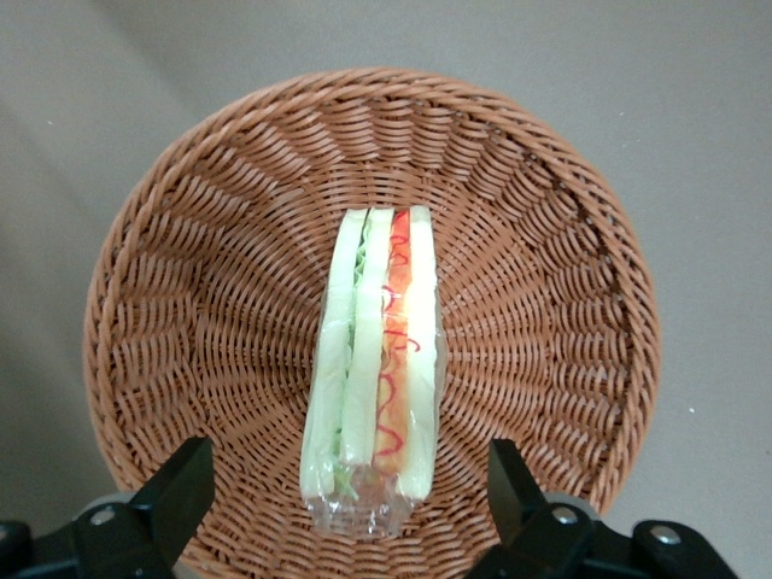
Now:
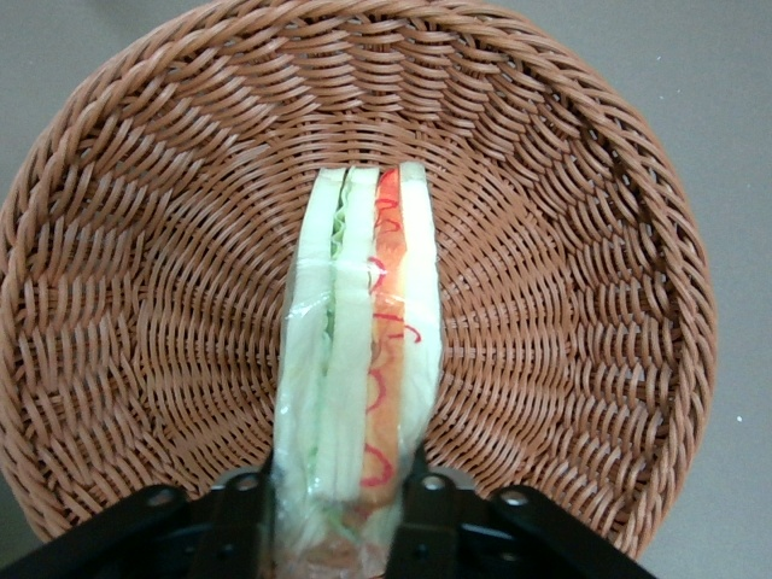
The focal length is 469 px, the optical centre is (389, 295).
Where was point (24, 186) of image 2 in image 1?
[120, 229]
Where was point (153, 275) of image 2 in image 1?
[209, 294]
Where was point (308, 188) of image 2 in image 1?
[335, 225]
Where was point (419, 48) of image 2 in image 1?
[425, 119]
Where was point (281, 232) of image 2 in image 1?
[314, 260]
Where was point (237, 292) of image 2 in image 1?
[277, 308]
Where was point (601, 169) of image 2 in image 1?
[569, 212]
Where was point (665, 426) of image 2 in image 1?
[621, 415]
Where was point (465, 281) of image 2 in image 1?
[462, 299]
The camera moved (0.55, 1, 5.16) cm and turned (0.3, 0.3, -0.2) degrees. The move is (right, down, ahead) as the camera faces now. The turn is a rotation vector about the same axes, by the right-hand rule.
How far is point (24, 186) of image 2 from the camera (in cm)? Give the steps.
Same point in image 1: (120, 229)
Lens distortion: small
With the camera's turn undone = (120, 229) rotated by (-0.3, -0.3, 0.2) degrees = (117, 230)
Disparity in x = 117 - 24 = 93 px
Pixels from centre = 117 - 389 = -272 px
Depth = (focal length * move right - pixels from centre * move ahead) / disparity = (469 * 0.55 - (-272) * 5.16) / 93 = (257.95 - (-1403.52)) / 93 = 1661.47 / 93 = 17.9 cm
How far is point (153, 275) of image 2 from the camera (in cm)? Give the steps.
Same point in image 1: (209, 294)
Lens distortion: small
With the camera's turn undone = (209, 294) rotated by (-0.3, -0.3, 0.2) degrees = (206, 296)
Disparity in x = 206 - 153 = 53 px
Pixels from centre = 206 - 389 = -183 px
Depth = (focal length * move right - pixels from centre * move ahead) / disparity = (469 * 0.55 - (-183) * 5.16) / 53 = (257.95 - (-944.28)) / 53 = 1202.23 / 53 = 22.7 cm
